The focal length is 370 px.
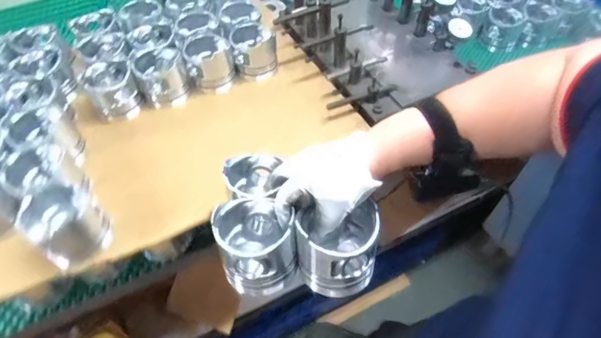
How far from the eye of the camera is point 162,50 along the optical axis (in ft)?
2.402

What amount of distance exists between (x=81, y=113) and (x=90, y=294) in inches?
12.89

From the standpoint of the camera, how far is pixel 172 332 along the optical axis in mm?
991

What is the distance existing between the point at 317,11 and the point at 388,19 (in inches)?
10.65

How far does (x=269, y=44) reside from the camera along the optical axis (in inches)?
28.99

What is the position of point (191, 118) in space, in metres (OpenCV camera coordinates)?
(-0.238, -0.110, 0.797)

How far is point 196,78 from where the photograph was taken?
73.4 centimetres

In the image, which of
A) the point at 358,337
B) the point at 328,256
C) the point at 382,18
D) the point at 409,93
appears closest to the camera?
the point at 328,256

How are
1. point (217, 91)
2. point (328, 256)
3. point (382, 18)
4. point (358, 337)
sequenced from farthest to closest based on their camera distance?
point (358, 337)
point (382, 18)
point (217, 91)
point (328, 256)

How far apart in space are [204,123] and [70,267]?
379 mm

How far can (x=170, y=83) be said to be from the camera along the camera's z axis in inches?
28.40

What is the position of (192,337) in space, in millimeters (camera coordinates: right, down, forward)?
(-297, 464, 1008)

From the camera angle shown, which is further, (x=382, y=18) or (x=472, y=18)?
(x=472, y=18)

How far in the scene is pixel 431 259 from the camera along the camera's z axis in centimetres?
157.5

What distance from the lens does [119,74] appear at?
0.717 m

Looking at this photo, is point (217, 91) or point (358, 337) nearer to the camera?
point (217, 91)

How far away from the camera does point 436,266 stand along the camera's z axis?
156.5cm

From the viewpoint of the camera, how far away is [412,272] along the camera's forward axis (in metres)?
1.568

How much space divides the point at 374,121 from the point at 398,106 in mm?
56

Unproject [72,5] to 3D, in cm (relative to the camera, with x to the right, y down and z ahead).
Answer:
(-69.4, -49.9, 111.5)

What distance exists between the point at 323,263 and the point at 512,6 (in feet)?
3.826

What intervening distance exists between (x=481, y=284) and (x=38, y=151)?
1569 mm

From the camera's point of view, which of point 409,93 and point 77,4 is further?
point 77,4
